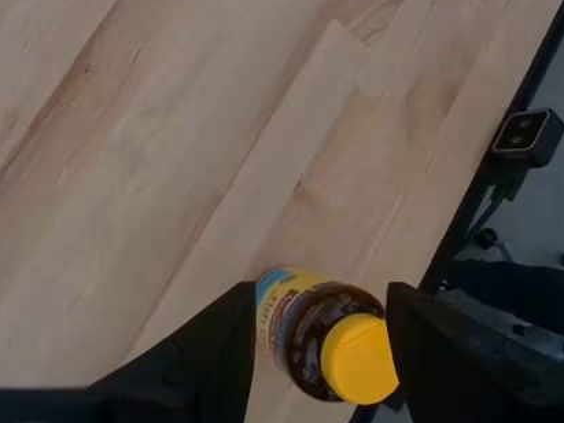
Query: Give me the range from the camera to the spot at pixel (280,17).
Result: 0.362 m, roughly.
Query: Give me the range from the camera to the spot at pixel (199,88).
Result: 0.342 m, roughly.
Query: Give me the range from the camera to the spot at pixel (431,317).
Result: 0.083 m, roughly.
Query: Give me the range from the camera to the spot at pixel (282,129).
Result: 0.364 m, roughly.
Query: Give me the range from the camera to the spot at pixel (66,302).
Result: 0.312 m, roughly.
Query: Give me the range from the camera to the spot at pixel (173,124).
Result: 0.335 m, roughly.
